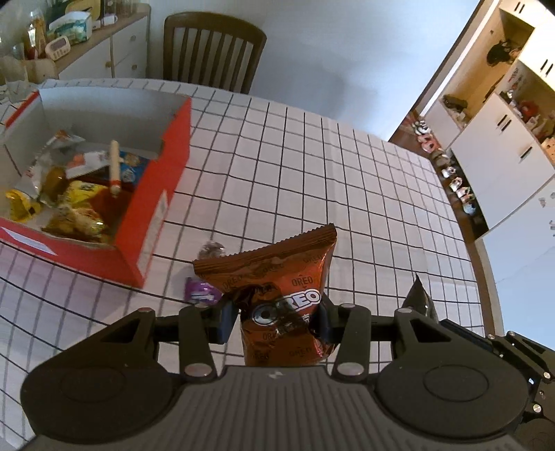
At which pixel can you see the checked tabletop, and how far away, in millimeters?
(313, 181), 396 millimeters

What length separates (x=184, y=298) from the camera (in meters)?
0.26

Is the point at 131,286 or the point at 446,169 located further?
the point at 446,169

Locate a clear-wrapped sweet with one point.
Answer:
[212, 248]

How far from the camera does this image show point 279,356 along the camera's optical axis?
11.3cm

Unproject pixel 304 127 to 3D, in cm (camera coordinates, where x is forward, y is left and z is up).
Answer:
(46.5, -5.7, 19.8)

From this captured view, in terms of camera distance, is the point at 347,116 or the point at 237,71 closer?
the point at 237,71

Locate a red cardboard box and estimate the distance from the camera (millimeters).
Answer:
[158, 195], 248 millimeters

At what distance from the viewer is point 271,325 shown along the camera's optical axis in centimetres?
11.0

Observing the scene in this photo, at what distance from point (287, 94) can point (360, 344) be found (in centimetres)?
119.1

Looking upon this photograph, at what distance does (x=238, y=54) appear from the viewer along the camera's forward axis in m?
0.82

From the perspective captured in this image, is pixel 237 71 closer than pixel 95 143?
No

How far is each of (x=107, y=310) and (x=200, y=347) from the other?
226mm

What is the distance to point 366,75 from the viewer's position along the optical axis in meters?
0.94

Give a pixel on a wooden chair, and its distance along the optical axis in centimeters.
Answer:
(214, 49), 84.0 centimeters

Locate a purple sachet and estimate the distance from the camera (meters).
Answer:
(200, 290), 0.259 meters

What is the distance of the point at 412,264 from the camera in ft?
1.21

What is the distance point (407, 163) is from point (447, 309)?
32.6cm

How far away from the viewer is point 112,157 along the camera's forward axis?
9.73 inches

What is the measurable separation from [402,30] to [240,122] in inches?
35.60

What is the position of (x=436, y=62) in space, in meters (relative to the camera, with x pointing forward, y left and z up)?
(0.804, -0.719, 0.751)

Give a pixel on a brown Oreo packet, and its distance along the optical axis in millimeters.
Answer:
[283, 299], 110 millimeters

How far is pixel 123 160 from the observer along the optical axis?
10.36 inches
